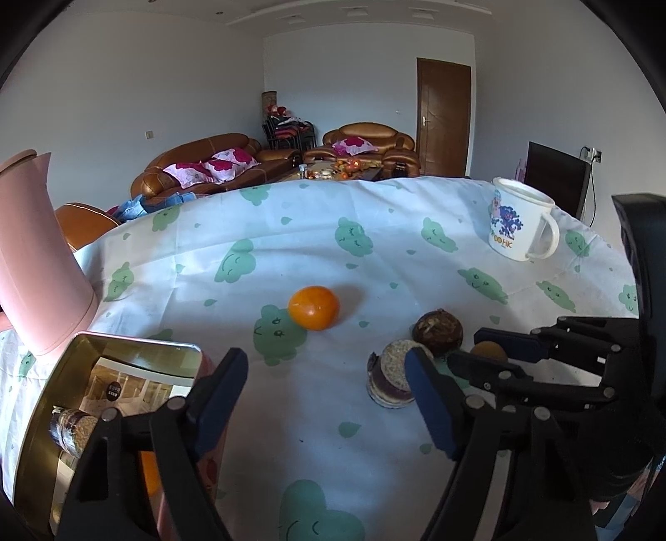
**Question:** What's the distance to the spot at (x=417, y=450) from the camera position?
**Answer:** 12.0 centimetres.

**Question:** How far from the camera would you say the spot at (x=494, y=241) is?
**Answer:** 30.1 centimetres.

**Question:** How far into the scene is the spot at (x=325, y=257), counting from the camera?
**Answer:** 28.3 centimetres.

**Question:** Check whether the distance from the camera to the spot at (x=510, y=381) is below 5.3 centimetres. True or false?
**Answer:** False.

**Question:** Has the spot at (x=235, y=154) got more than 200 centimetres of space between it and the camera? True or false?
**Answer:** True.

